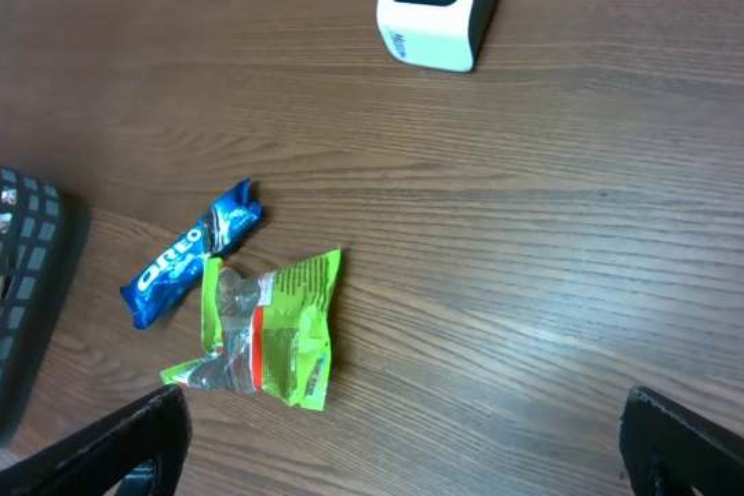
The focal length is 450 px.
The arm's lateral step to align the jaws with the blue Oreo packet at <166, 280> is 24.7 cm left.
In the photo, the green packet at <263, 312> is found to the left of the gripper.
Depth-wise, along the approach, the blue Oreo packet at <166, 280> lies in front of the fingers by 33.1 cm.
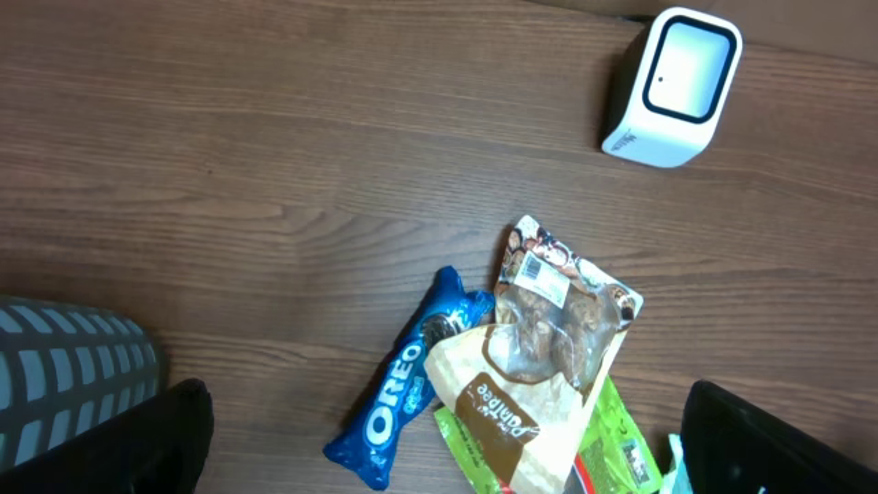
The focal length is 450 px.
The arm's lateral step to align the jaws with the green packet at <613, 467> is 15.8 cm right.
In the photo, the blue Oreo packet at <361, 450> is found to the left of the gripper.
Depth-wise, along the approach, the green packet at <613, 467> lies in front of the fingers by 20.5 cm.
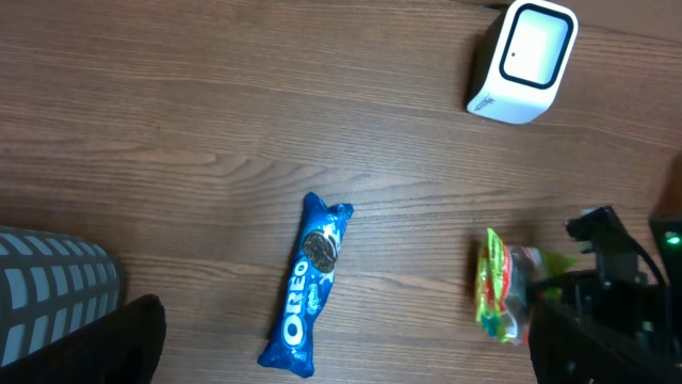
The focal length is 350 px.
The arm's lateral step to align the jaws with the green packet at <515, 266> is 19.6 cm right.
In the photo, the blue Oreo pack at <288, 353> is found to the left of the gripper.
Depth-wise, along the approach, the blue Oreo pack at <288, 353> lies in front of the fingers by 17.8 cm.
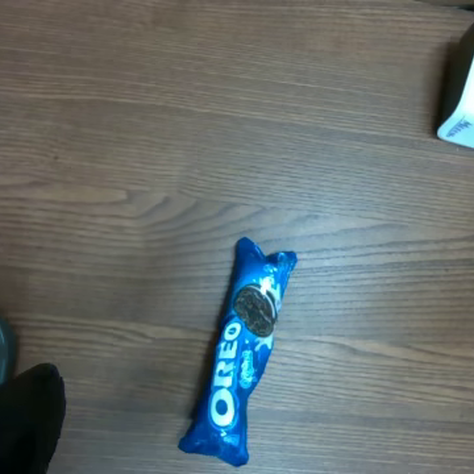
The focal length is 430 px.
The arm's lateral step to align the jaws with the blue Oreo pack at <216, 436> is 5.6 cm left.
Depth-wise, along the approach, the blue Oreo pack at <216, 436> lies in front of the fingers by 17.8 cm.
